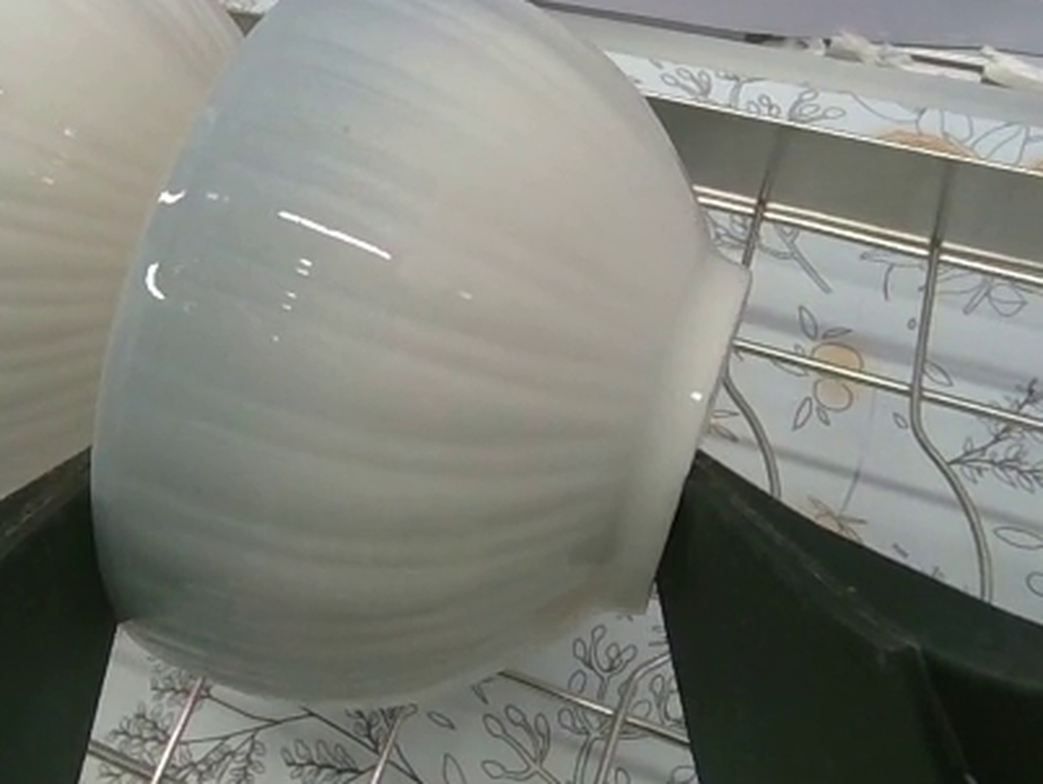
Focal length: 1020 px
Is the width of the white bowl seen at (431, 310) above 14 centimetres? No.
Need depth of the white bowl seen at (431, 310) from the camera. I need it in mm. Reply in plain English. The estimated depth of the white bowl seen at (431, 310) from the camera is 118 millimetres.
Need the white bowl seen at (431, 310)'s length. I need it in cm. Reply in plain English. A ruler laid along the white bowl seen at (431, 310) would read about 10.2 centimetres.
